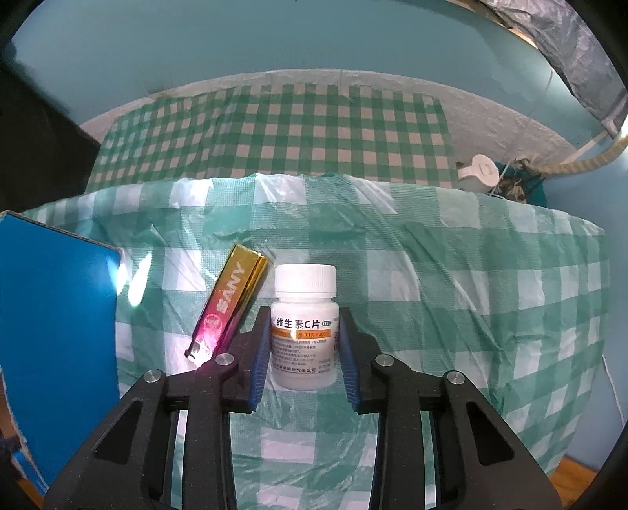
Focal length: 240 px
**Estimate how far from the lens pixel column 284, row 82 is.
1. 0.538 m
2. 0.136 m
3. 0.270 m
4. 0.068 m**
1. 0.538 m

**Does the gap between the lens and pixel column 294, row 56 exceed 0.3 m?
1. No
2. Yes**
2. Yes

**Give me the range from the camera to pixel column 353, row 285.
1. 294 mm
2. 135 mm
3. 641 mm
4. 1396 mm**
2. 135 mm

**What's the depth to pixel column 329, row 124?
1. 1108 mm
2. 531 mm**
2. 531 mm

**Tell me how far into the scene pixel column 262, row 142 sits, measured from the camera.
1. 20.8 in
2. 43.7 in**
1. 20.8 in

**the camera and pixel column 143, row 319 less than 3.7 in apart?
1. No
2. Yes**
1. No

